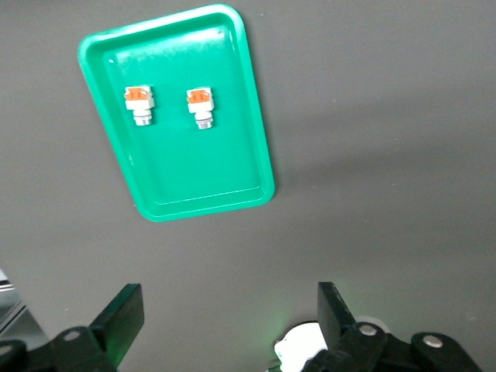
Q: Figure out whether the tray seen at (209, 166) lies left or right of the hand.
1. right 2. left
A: 2.
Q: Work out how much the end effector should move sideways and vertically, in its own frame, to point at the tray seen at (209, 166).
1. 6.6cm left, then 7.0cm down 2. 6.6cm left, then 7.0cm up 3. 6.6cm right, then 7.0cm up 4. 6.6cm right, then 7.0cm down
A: 2.
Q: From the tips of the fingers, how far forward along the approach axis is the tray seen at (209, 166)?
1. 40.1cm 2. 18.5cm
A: 1.
